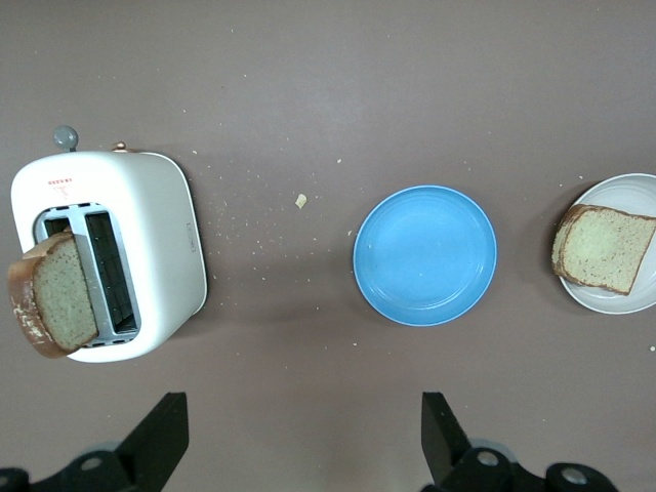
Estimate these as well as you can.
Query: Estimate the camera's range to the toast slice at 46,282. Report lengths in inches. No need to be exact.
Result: 14
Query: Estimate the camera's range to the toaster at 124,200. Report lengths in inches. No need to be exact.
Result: 15
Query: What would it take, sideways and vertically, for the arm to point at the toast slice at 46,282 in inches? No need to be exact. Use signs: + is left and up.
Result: [+10, +1]
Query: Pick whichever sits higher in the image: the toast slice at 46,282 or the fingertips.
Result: the toast slice at 46,282
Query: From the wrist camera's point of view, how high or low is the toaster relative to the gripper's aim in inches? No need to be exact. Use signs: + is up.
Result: +4
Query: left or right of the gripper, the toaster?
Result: left
